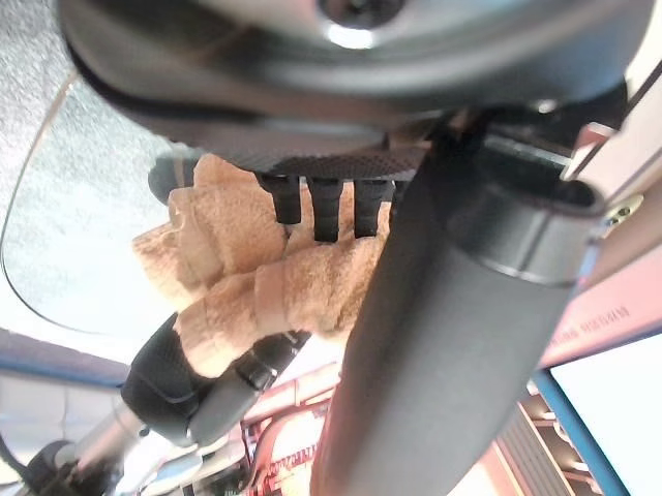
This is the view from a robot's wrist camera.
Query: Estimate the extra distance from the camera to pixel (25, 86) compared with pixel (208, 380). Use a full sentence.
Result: The depth of pixel (25, 86) exceeds that of pixel (208, 380) by 267 millimeters.
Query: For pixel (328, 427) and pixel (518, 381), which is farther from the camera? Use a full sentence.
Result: Between pixel (328, 427) and pixel (518, 381), the object deeper in the scene is pixel (328, 427).
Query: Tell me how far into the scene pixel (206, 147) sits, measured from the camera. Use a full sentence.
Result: The distance from the camera to pixel (206, 147) is 70 millimeters.
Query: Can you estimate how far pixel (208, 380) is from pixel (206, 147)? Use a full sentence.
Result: In the real scene, pixel (206, 147) and pixel (208, 380) are separated by 198 millimeters, point to point.
